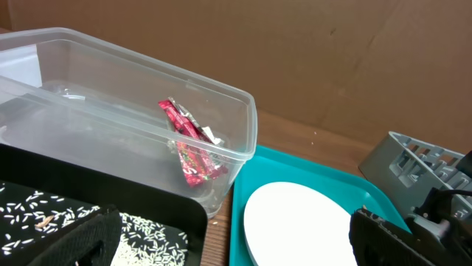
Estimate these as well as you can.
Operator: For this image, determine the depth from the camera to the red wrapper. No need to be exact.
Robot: About 10 inches
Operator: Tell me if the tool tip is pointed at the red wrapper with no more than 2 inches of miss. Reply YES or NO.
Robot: NO
